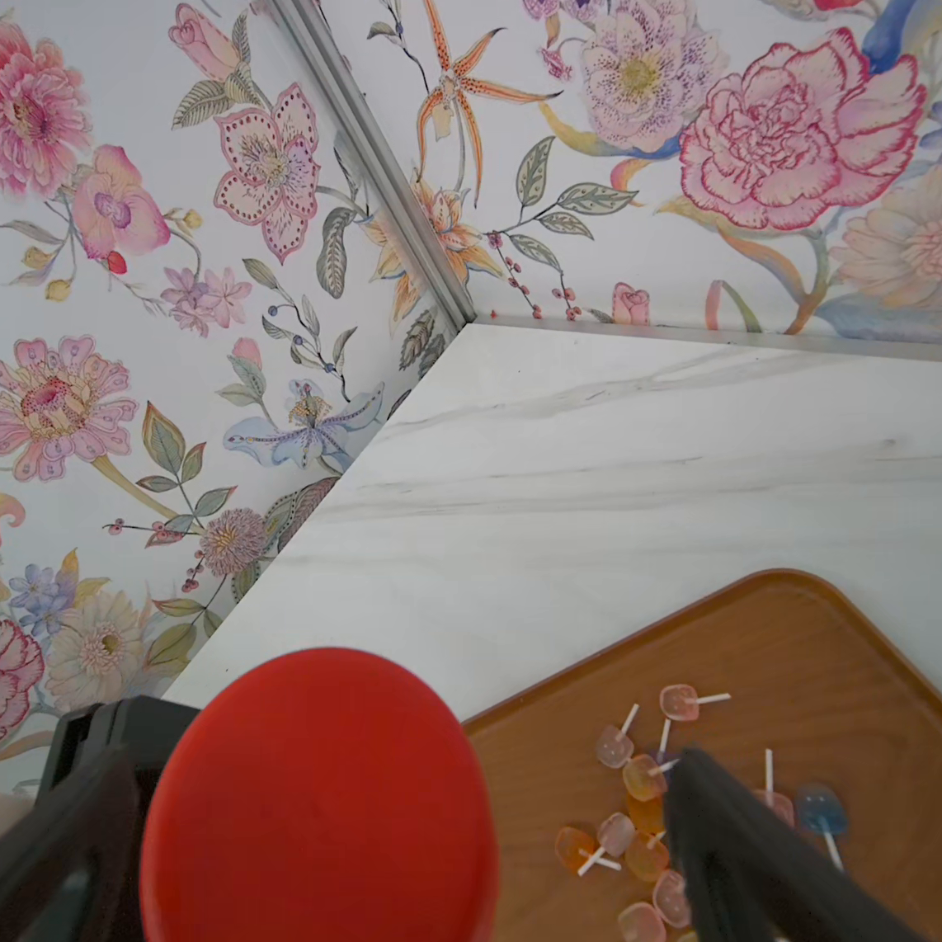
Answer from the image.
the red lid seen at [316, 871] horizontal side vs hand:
Left.
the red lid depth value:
10 cm.
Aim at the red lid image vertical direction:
Down.
